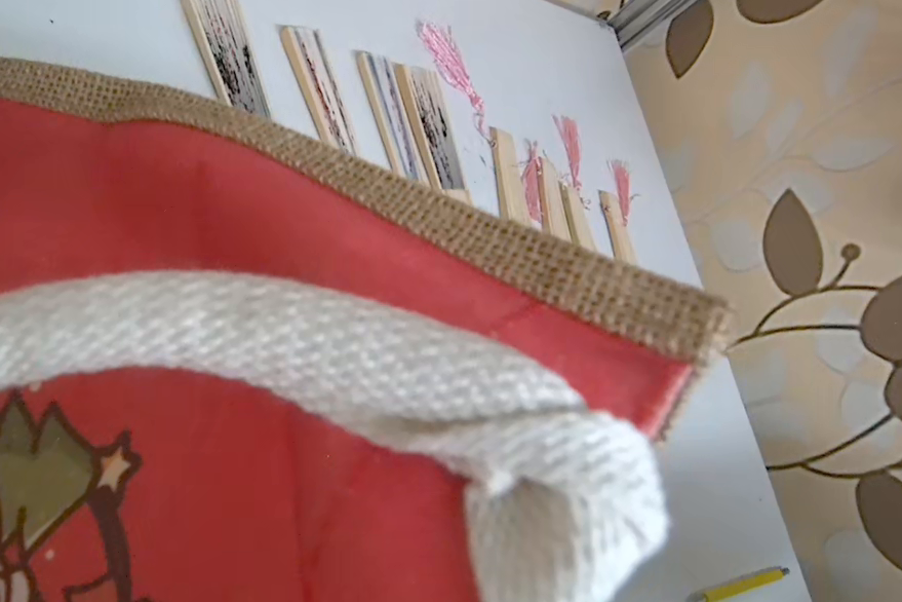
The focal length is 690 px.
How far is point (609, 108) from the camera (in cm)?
78.4
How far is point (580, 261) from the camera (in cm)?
10.2
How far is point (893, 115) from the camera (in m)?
0.684
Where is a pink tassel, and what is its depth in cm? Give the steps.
Pixel: (438, 39)
Edge pixels: (429, 23), (489, 134)
Span in pixels = √((489 − 429)² + (134 − 23)²) = 126 px
Physical span ≈ 11.0 cm
Distance from the camera = focal length × physical span ÷ span in pixels = 690 × 11.0 ÷ 126 = 60.2 cm
